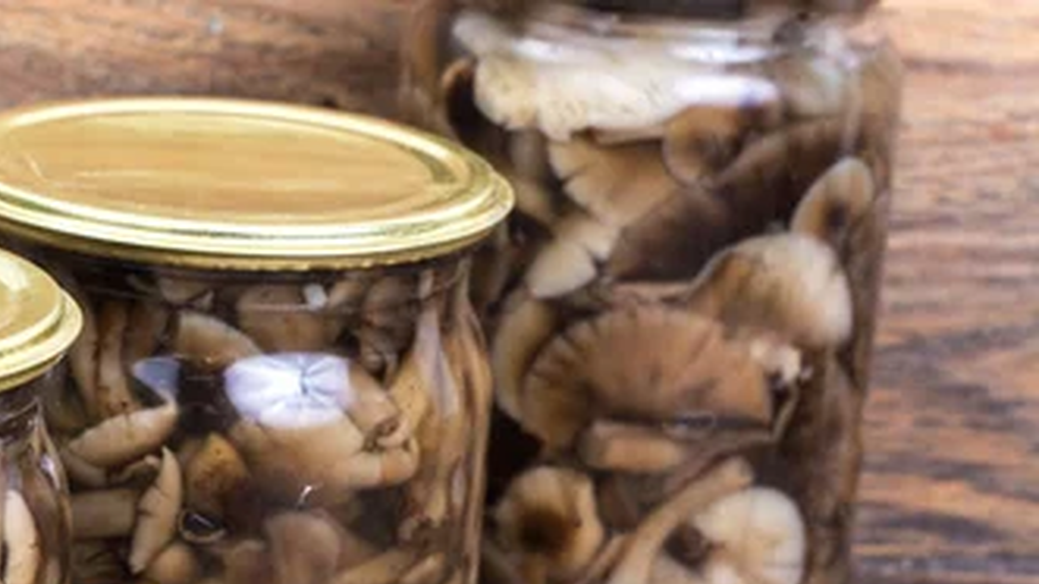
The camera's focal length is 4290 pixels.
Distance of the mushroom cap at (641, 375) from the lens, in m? 0.710
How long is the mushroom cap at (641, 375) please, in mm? 39
